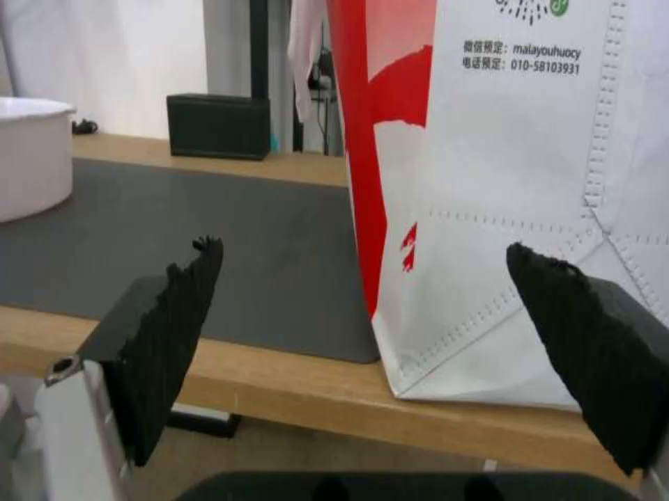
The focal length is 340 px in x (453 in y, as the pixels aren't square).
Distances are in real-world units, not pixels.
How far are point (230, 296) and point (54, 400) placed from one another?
0.759 ft

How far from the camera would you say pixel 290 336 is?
0.825 ft

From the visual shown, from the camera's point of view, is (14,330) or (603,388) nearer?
(603,388)

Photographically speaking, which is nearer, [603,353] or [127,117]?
[603,353]

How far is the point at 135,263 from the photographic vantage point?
34.0 cm

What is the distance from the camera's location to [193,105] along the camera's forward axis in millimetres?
706

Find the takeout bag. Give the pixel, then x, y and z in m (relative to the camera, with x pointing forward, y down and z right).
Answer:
[530, 195], at (0.183, -0.022, 0.106)

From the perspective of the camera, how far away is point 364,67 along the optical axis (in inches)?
7.73

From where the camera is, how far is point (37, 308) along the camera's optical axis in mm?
274

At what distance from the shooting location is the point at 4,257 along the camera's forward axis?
0.334 metres

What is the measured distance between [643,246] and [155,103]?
980mm

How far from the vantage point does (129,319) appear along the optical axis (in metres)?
0.082

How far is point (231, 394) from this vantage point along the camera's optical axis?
21.9cm

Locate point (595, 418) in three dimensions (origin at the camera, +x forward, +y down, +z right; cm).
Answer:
(8.5, 3.3, 6.6)

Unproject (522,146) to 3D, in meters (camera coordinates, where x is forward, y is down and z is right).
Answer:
(0.179, -0.041, 0.099)

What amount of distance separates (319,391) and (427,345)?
0.069m

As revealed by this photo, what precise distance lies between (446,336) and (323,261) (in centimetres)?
17.7

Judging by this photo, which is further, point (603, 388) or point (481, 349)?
point (481, 349)
